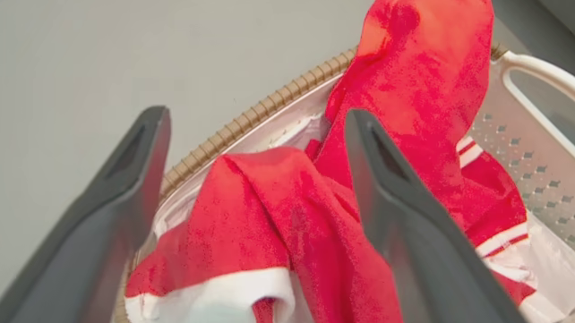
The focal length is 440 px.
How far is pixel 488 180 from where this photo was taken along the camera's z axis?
0.32m

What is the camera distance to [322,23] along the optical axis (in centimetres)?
42.4

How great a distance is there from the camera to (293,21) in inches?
16.39

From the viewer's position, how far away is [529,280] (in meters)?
0.33
